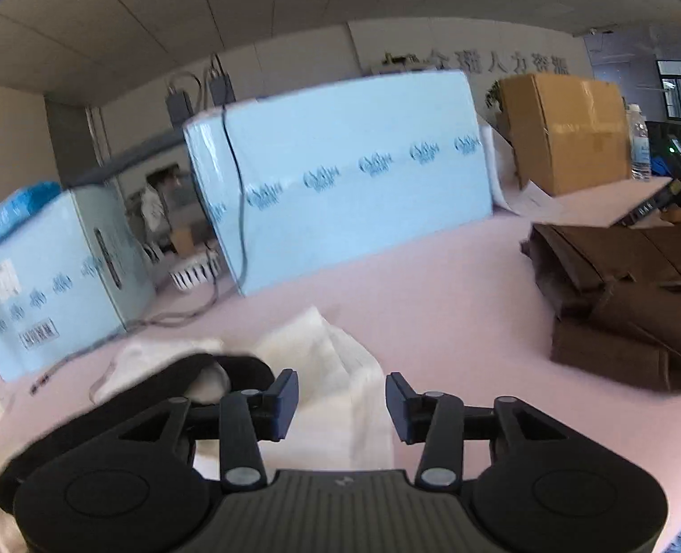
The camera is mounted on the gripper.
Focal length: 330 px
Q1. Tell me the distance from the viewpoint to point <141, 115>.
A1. 313.1 centimeters or so.

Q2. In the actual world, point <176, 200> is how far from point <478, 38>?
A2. Around 409.0 centimeters, point to point.

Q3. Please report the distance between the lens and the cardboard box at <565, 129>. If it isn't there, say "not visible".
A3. The cardboard box at <565, 129> sits about 58.0 centimeters away.

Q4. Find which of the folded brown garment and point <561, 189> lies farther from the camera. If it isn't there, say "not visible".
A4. That would be point <561, 189>.

